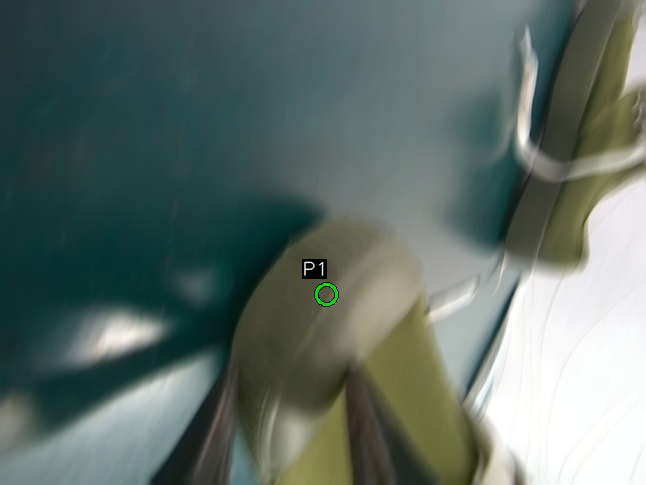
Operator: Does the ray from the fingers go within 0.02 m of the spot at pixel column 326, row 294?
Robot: No.
